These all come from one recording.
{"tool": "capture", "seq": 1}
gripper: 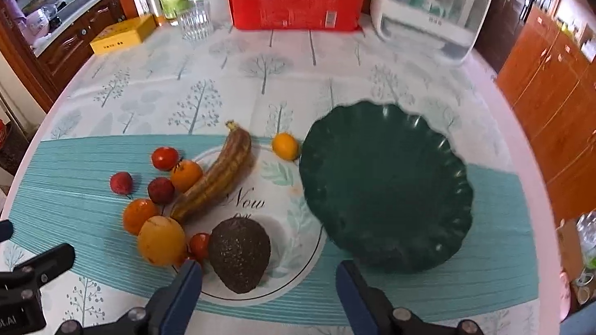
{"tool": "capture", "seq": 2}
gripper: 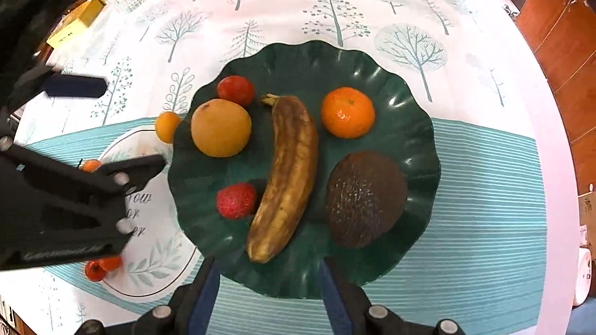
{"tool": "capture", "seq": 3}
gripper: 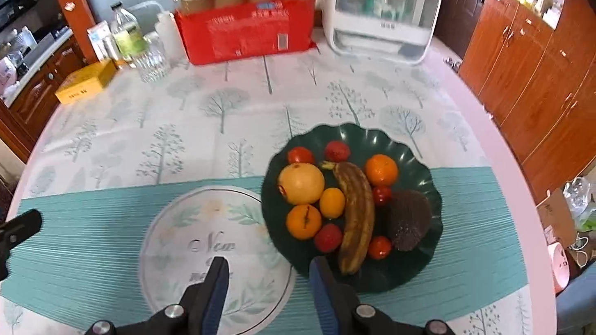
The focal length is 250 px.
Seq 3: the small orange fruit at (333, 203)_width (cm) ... 3
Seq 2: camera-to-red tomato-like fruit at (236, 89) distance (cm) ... 22
